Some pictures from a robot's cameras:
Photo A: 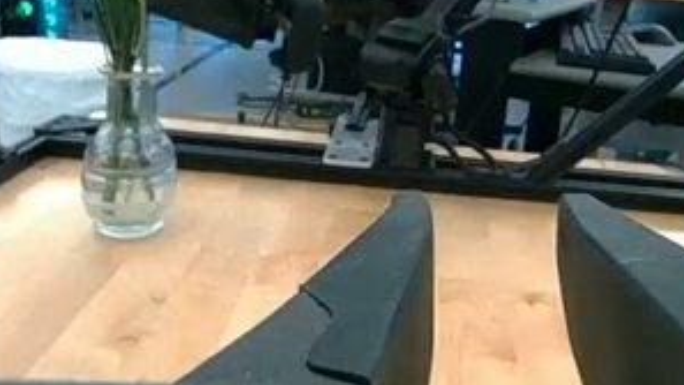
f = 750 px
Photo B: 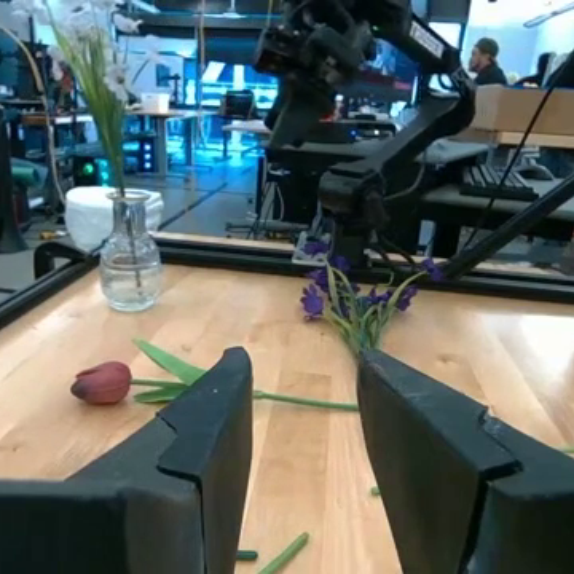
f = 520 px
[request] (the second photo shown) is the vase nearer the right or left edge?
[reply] Left
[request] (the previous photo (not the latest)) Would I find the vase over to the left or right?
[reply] Left
